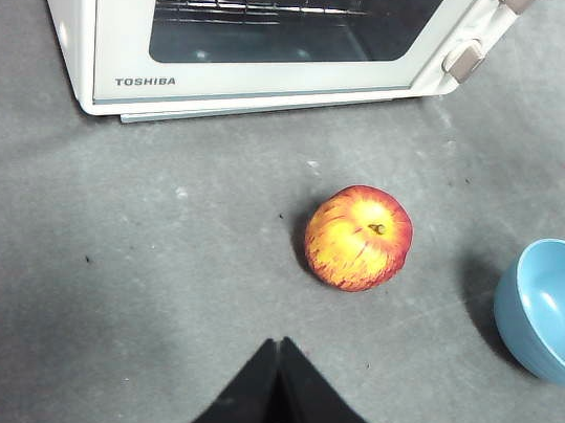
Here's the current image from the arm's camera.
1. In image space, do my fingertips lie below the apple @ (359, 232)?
Yes.
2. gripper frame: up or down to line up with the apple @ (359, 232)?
Shift down.
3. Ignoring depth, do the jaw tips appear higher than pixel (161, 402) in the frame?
Yes.
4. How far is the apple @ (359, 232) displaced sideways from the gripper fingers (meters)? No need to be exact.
I'd say 0.05 m right.
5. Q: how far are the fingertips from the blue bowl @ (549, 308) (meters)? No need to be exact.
Something like 0.39 m.
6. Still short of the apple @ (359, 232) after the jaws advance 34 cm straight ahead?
No
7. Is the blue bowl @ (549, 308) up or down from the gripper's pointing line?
It's down in the gripper's frame.
